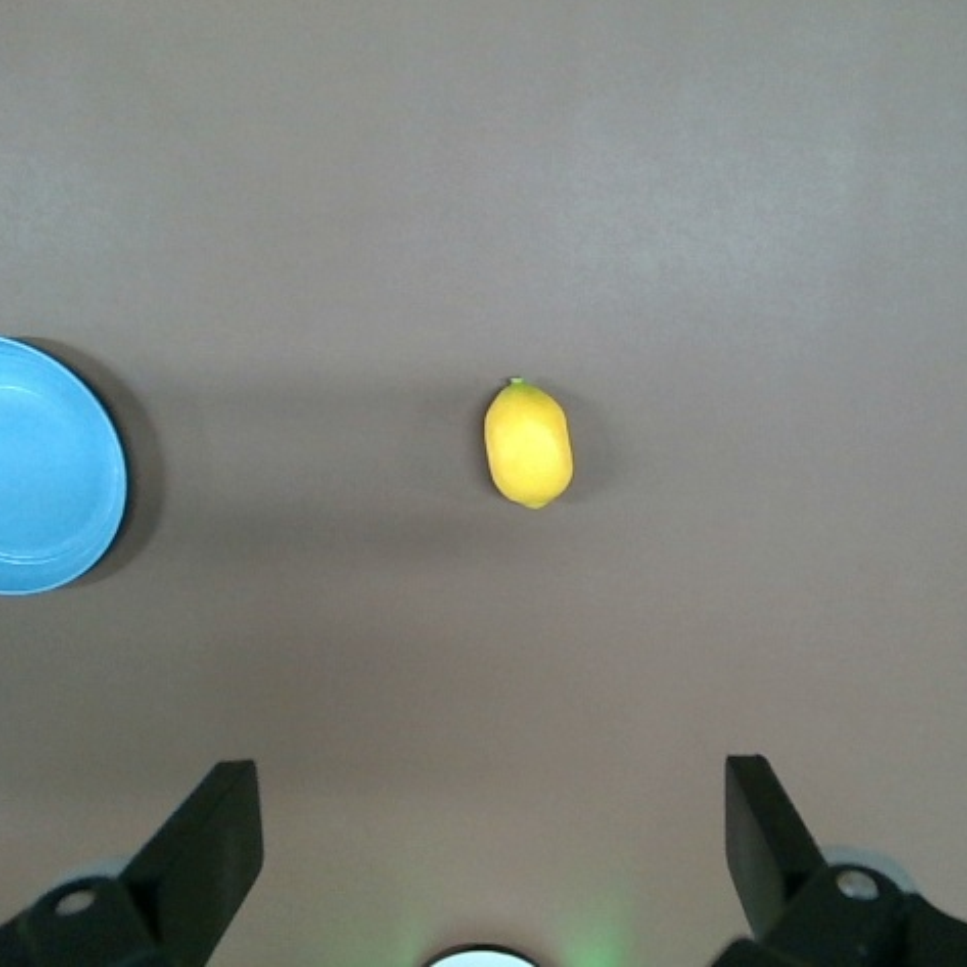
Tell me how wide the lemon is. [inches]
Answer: 2.2 inches.
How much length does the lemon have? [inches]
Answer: 3.7 inches.
